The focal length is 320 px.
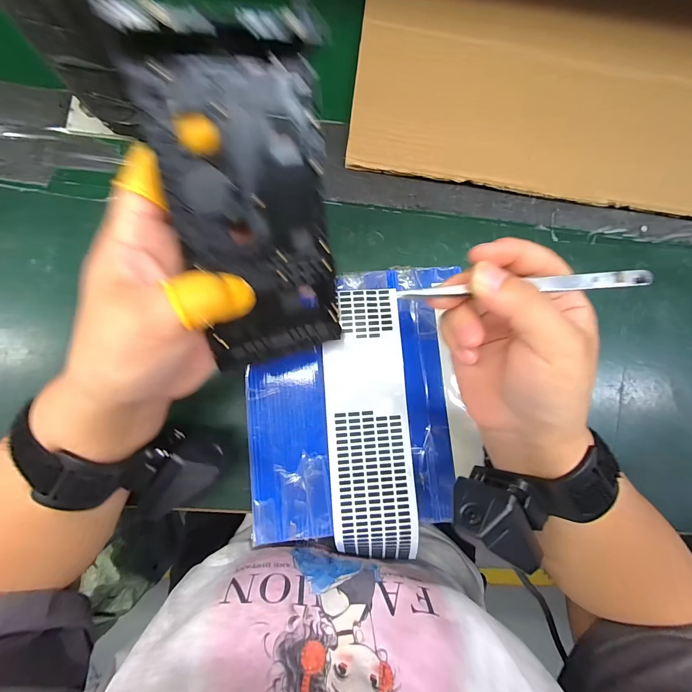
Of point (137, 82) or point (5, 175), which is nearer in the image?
point (137, 82)

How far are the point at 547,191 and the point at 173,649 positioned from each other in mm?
427

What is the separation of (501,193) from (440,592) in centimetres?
33.2

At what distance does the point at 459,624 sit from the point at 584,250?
1.043 ft

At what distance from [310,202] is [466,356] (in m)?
0.119

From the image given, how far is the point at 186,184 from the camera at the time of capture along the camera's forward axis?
0.141m

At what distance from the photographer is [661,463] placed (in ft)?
0.948

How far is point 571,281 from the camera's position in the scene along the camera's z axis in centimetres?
16.6

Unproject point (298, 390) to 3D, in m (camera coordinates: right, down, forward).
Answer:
(-0.039, 0.036, 0.259)

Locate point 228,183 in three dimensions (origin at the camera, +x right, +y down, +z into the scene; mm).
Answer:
(-55, -75, 149)

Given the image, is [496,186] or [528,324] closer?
[528,324]

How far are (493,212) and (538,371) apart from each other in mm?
205

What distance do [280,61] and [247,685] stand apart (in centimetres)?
29.9

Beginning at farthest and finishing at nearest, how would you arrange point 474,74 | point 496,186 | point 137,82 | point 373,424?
point 474,74, point 496,186, point 373,424, point 137,82

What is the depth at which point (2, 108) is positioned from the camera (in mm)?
274

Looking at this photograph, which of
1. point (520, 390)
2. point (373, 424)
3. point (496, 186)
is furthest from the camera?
point (496, 186)

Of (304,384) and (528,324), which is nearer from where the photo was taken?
(528,324)

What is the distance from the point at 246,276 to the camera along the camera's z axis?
6.57 inches

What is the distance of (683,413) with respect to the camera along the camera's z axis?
0.952 feet

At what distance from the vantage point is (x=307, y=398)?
0.849 ft

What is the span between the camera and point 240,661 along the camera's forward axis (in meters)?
0.172

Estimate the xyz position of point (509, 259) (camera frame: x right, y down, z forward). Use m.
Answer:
(0.081, -0.043, 0.159)

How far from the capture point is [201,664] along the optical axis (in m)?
0.170
